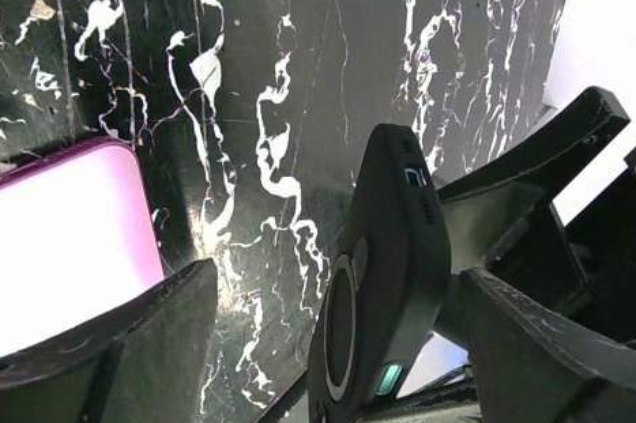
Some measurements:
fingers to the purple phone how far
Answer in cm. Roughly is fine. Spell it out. ten centimetres
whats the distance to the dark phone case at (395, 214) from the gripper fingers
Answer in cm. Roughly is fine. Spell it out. two centimetres
